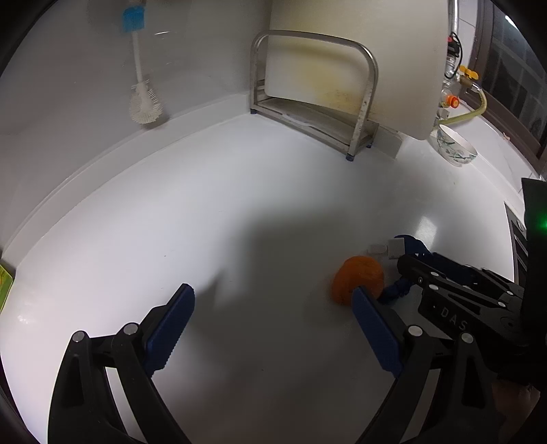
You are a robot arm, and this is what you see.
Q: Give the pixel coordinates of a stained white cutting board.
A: (x=307, y=68)
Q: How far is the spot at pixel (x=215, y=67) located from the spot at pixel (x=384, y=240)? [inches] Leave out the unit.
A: 13.5
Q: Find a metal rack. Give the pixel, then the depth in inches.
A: (x=365, y=102), 8.1 in
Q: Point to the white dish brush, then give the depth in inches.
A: (x=146, y=106), 8.2 in
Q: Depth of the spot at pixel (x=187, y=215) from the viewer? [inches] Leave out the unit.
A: 8.0
